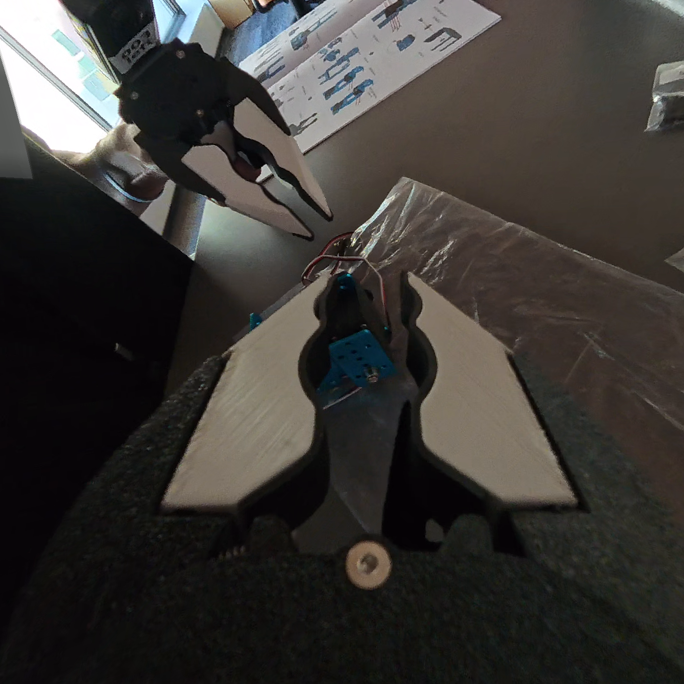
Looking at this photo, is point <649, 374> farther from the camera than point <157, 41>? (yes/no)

No

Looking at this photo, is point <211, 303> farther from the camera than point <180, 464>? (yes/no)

Yes

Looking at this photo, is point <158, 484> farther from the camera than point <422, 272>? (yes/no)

No

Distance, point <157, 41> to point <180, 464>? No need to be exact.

Approximately 12 inches

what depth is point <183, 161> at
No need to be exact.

Approximately 11 inches

